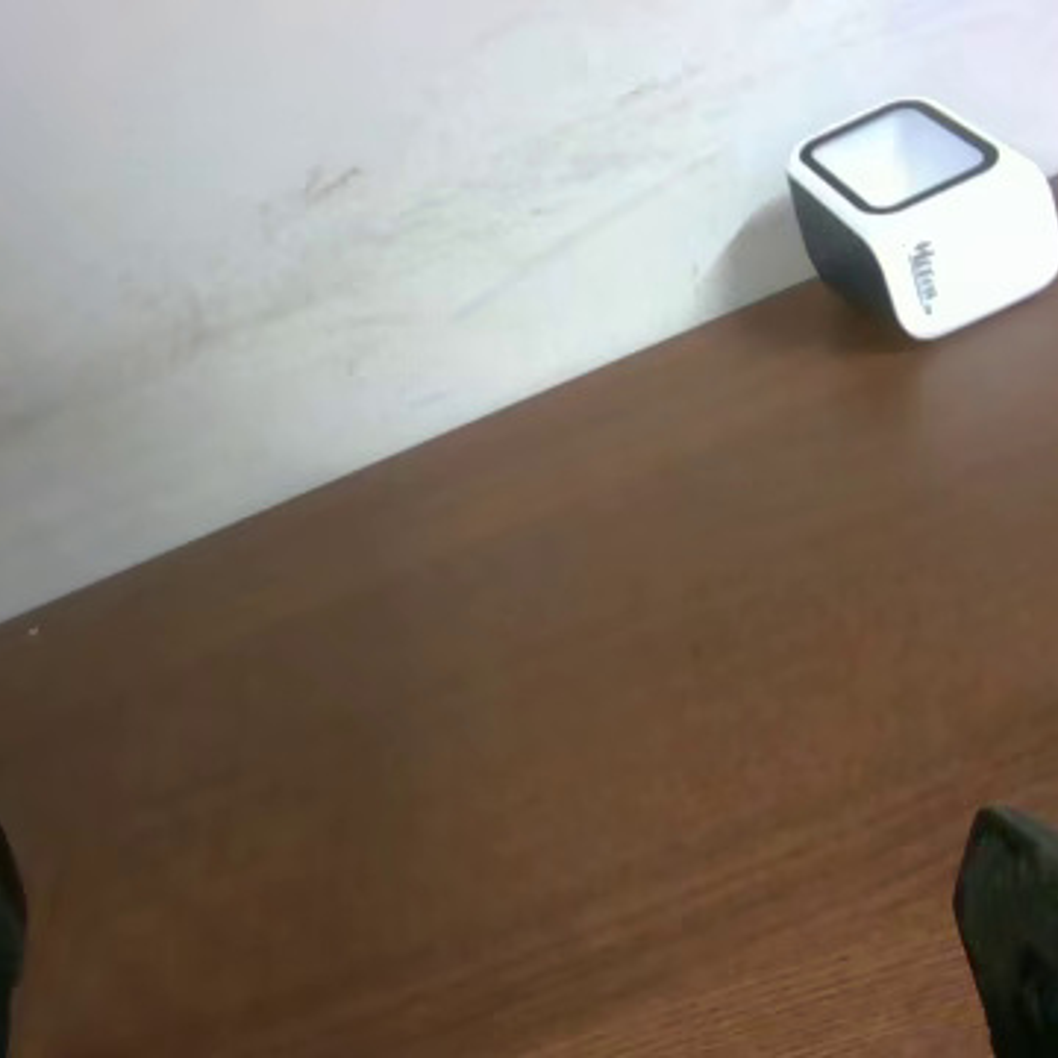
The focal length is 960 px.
- Looking at the picture, what's the actual width of the small white box @ (921, 201)? Spell it out.
- one hundred nineteen millimetres
